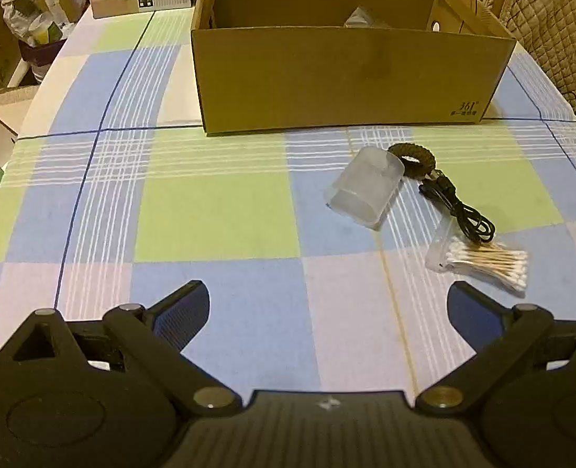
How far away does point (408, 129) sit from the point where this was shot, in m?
0.423 metres

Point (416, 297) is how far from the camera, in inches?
12.3 inches

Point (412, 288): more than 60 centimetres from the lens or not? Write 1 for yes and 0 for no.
0

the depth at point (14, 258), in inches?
12.4 inches

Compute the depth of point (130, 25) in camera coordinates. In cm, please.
53.2 centimetres

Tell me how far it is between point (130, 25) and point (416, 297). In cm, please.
57.6 centimetres

